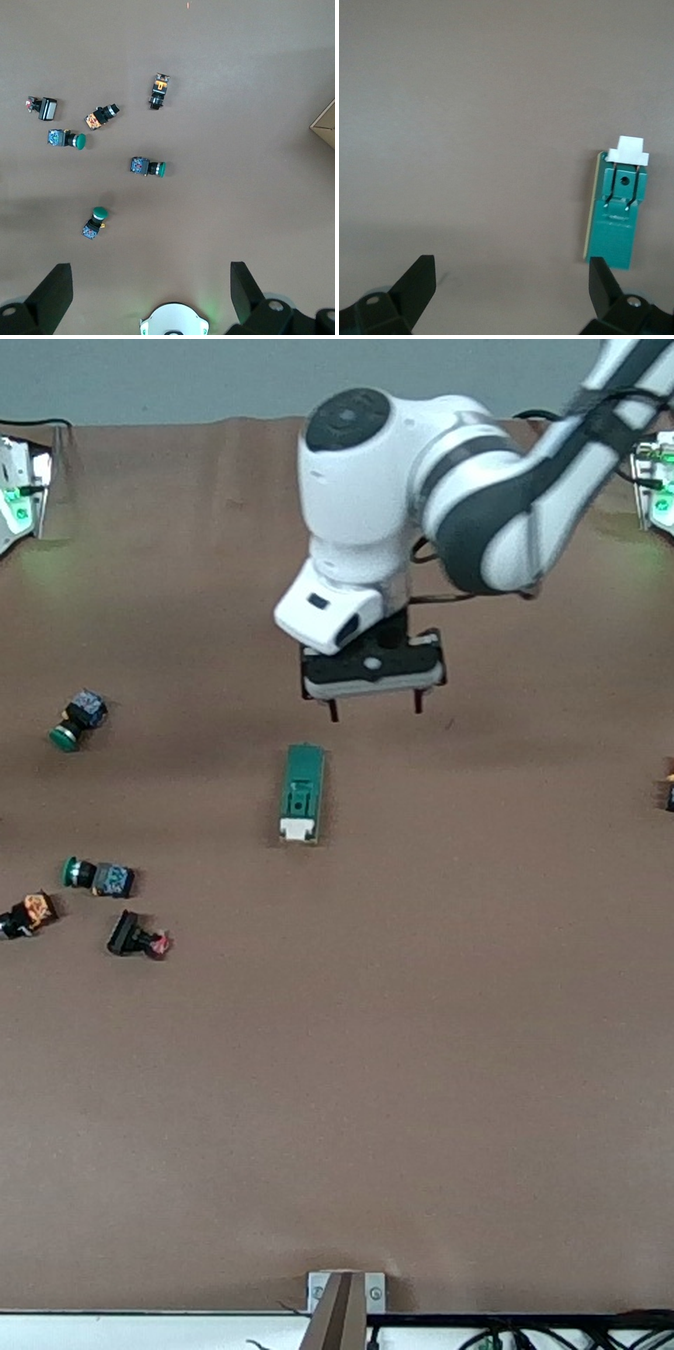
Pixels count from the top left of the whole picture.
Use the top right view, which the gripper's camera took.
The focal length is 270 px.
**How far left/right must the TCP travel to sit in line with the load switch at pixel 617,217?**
101 mm to the right

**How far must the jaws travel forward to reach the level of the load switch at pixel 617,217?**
around 112 mm

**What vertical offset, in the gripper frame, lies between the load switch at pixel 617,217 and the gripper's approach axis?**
5 mm up

